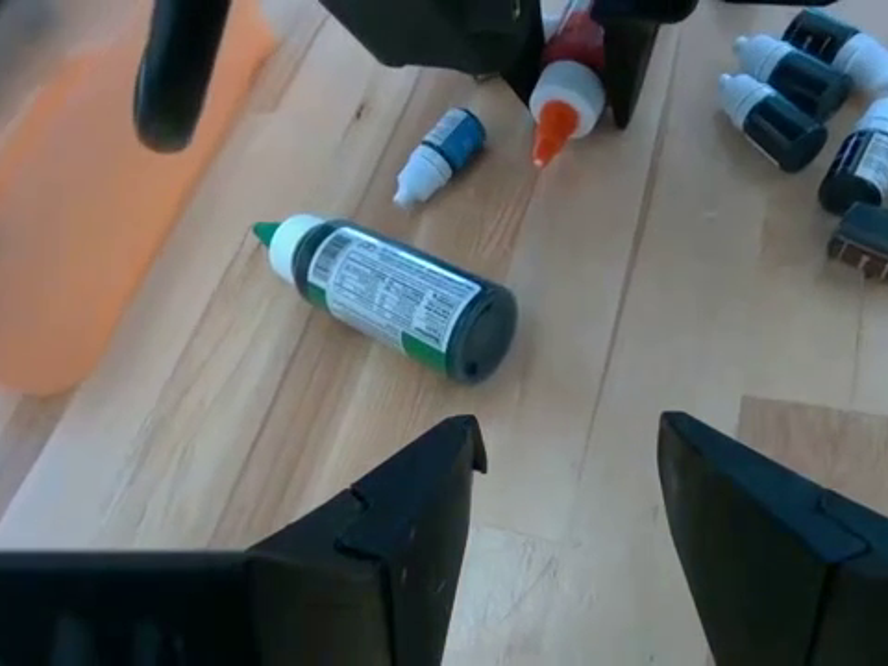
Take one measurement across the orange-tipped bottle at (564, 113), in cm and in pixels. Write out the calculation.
Physical size ≈ 2.6 cm
Edge pixels: (534, 115), (602, 111)
Size in the image = √((602 − 534)² + (115 − 111)²) = 68 px
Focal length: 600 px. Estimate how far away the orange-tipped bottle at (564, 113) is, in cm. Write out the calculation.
Distance = focal length × physical size ÷ size in the image = 600 × 2.6 ÷ 68 = 22.9 cm
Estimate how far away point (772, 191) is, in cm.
21.4
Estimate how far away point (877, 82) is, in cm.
21.2
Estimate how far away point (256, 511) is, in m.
0.205
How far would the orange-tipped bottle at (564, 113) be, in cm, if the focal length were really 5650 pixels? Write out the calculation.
Distance = focal length × physical size ÷ size in the image = 5650 × 2.6 ÷ 68 = 216.0 cm
